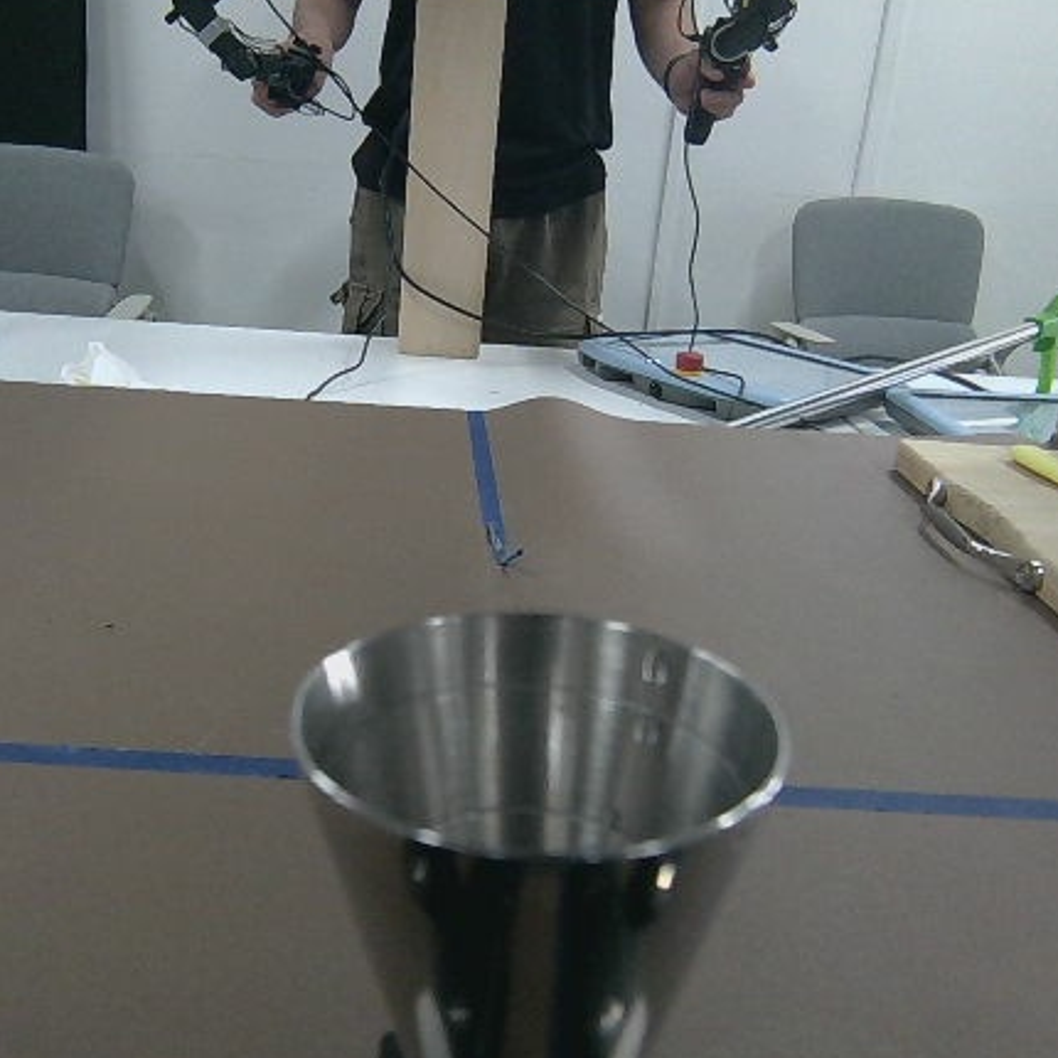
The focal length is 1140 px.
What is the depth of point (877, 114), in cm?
247.9
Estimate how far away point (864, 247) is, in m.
2.400
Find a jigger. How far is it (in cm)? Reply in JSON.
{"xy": [569, 899], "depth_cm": 17.1}
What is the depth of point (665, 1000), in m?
0.191
